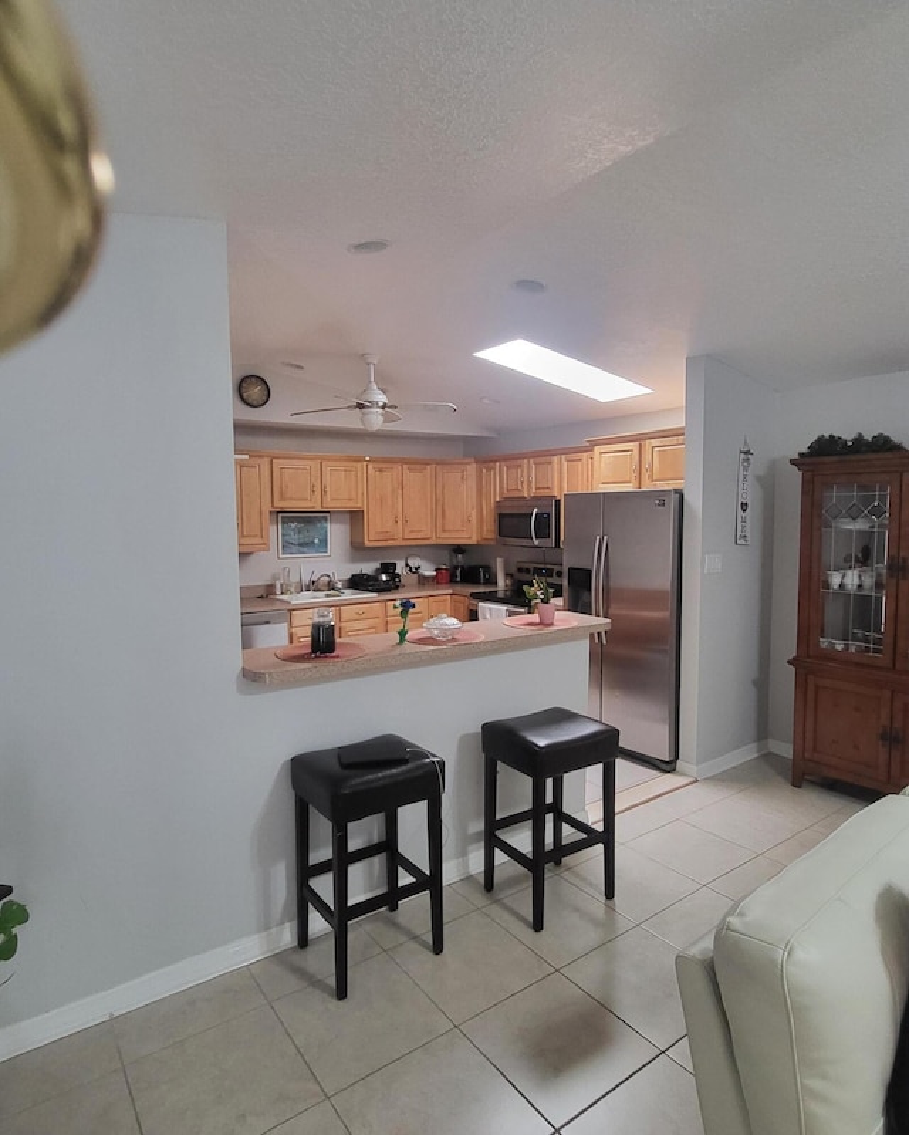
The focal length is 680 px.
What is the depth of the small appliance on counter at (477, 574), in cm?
635.5
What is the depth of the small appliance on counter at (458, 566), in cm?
650.2
